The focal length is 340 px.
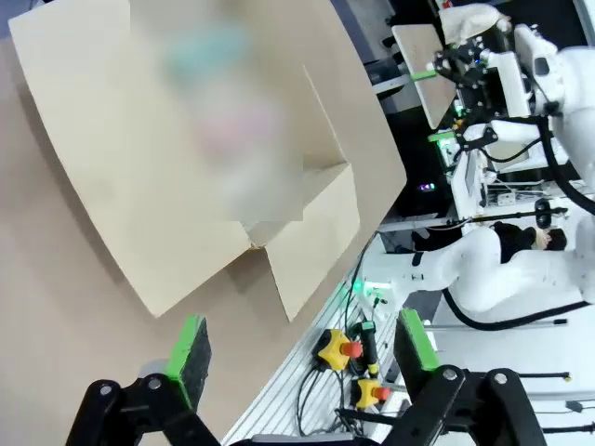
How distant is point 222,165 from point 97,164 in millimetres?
216

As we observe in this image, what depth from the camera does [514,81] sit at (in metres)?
0.31

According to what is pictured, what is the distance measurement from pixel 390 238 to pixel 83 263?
7.818 ft

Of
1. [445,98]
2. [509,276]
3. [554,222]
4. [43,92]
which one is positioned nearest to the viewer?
[43,92]

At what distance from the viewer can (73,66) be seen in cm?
24.0

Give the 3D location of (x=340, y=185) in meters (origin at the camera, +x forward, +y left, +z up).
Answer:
(0.498, -0.065, 0.064)

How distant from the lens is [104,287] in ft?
1.07

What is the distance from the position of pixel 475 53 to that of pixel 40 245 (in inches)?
23.55

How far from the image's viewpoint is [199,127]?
0.44 metres

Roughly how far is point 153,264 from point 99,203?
77 millimetres

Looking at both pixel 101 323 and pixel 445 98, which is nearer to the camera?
pixel 101 323

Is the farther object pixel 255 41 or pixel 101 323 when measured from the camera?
pixel 255 41

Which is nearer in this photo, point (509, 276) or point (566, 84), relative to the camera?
point (566, 84)

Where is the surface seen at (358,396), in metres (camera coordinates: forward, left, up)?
(0.899, -0.181, -0.495)

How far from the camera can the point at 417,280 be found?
2.900ft

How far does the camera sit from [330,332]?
0.82 metres

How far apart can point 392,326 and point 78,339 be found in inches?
40.64

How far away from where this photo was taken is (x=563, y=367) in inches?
84.84

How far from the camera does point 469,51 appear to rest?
0.39 m

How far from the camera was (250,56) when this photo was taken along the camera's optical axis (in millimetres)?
509

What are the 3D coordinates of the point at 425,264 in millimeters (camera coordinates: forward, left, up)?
(876, -351, -100)

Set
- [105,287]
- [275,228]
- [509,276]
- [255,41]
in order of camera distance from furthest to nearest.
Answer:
[509,276] > [255,41] > [275,228] > [105,287]

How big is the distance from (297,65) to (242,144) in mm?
152
